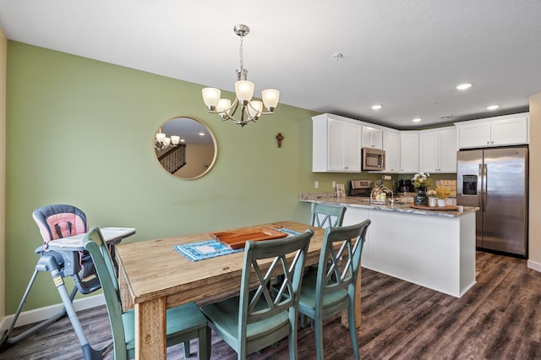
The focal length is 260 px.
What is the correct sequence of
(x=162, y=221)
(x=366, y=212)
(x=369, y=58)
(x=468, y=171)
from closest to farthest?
(x=369, y=58)
(x=162, y=221)
(x=366, y=212)
(x=468, y=171)

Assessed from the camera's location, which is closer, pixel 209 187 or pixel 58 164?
pixel 58 164

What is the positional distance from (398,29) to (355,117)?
9.55ft

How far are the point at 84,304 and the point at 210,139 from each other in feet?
7.02

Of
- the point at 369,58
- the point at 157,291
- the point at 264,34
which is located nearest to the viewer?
the point at 157,291

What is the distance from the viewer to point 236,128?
3.44 metres

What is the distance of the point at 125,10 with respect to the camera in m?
1.76

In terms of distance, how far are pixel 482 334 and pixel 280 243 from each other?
2.07 metres

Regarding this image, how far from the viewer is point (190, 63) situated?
2.57 meters

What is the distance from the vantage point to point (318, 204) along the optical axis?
9.03 feet

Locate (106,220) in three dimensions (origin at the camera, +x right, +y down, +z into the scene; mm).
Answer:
(-1627, 406, 2551)

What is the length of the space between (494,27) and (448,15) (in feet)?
1.44

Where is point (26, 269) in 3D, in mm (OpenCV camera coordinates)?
(-2121, 776, 2242)

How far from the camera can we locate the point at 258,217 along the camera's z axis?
3.69 m

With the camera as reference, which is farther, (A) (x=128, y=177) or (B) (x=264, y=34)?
(A) (x=128, y=177)

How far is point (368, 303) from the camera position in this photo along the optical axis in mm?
2592

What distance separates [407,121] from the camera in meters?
5.08

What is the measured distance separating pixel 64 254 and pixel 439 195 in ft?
11.9

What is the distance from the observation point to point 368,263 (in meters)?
3.56

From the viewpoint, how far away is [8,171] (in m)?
2.15

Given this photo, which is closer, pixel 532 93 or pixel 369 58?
pixel 369 58

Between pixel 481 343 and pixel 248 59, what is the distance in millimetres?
3046

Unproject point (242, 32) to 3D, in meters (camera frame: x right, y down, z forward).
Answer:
(-0.22, -1.13, 1.98)
